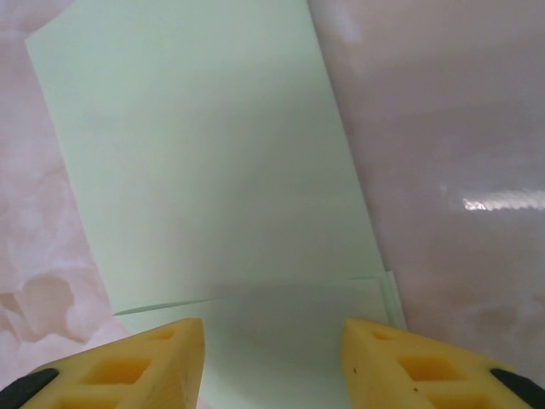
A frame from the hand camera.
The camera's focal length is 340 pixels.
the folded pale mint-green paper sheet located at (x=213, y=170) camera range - 3.9 inches
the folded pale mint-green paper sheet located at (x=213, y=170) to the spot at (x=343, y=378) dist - 2.8 inches
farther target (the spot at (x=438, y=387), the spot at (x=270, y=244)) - the spot at (x=270, y=244)
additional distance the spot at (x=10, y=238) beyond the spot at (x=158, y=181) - 0.8 inches
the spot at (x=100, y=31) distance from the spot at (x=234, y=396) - 4.8 inches
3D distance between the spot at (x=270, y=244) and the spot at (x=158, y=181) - 1.6 inches
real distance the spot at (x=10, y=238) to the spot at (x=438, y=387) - 5.8 inches
